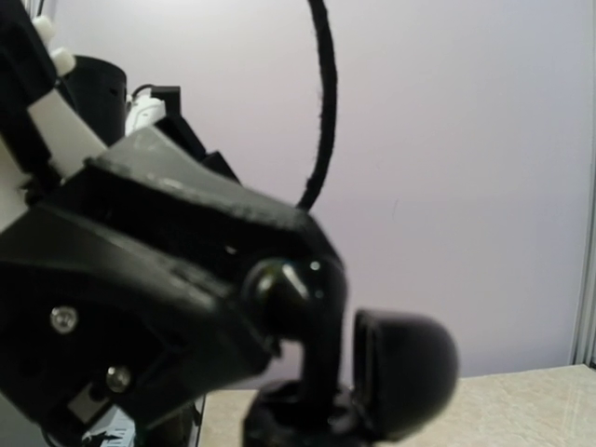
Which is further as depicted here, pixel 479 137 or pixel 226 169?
pixel 479 137

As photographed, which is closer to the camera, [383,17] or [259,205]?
[259,205]

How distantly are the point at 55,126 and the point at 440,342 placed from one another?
0.116 meters

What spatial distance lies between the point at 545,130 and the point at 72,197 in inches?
34.12

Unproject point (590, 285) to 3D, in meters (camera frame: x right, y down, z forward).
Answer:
(0.579, 0.120, 0.830)

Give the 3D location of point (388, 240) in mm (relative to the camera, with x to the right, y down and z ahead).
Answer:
(161, 29, 794)

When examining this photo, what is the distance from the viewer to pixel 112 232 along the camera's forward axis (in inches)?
3.83

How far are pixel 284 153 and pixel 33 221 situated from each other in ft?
2.169

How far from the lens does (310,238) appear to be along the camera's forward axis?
7.9 cm

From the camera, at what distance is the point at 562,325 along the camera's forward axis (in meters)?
0.858

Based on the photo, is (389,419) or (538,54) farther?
(538,54)

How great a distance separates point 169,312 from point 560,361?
1005mm

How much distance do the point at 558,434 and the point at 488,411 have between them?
113 mm

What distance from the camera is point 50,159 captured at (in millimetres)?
128

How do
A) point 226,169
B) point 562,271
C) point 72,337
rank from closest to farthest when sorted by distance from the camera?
point 72,337 < point 226,169 < point 562,271

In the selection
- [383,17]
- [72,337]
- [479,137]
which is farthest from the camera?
[479,137]

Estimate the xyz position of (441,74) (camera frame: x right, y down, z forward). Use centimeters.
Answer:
(24.9, -24.9, 75.7)

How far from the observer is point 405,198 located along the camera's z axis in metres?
0.785

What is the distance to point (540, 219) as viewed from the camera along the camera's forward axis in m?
0.817

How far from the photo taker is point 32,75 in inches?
4.60

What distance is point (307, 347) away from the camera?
73mm

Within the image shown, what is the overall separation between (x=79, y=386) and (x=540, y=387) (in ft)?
2.662

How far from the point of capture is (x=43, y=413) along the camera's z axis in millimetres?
124
